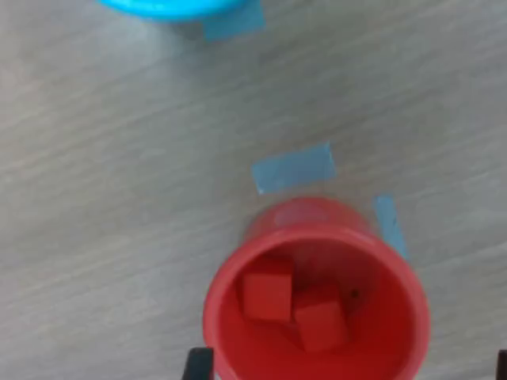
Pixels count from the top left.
Query: Setting something down next to the red cup at (370, 356) but not between the red cup at (370, 356) and the small red cube at (268, 279), which side of the red cup at (370, 356) should it go, right or left? Return JSON.
Result: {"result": "right"}
Query: In the camera image, is it false that the red cup at (370, 356) isn't on the small red cube at (268, 279)'s left? Return JSON.
Result: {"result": "no"}
